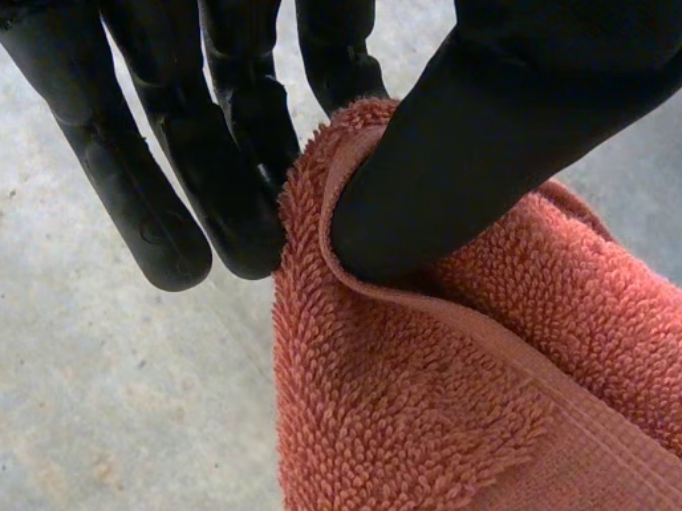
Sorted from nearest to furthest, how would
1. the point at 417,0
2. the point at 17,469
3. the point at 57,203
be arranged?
1. the point at 17,469
2. the point at 57,203
3. the point at 417,0

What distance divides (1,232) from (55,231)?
6.7 cm

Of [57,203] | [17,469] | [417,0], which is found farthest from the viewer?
[417,0]

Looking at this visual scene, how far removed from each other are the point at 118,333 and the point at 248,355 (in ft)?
0.596

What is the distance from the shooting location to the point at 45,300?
26.72 inches

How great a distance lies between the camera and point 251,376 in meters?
0.733

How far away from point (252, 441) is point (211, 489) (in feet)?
0.266

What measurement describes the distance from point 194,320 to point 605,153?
34.90 inches

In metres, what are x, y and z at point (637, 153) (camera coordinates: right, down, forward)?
(0.618, -0.212, 1.126)

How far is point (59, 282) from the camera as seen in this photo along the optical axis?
0.691 meters

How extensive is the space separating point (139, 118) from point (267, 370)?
1.448 feet

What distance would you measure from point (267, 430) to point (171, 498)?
0.496 ft

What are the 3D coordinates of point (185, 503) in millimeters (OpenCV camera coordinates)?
(-204, 324, 652)

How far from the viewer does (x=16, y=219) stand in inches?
27.61

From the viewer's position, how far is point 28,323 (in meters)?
0.663

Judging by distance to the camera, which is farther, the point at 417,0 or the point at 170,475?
the point at 417,0

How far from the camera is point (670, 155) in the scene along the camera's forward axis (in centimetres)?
115.3

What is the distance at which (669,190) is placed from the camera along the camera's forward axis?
1.120 meters

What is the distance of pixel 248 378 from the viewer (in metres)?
0.730

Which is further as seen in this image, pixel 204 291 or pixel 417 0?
pixel 417 0

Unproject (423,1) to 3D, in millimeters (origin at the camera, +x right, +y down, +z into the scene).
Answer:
(155, -478, 1013)

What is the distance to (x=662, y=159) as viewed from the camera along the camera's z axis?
114.3 centimetres

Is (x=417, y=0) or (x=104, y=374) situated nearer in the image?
(x=104, y=374)
